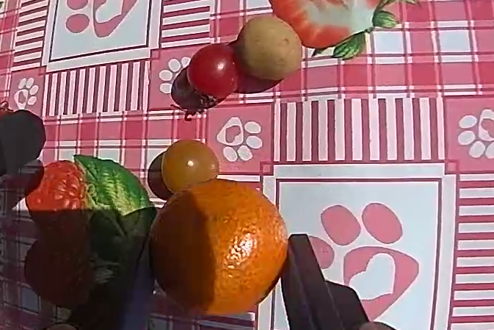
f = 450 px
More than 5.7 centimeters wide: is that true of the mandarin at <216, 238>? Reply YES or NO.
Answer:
NO
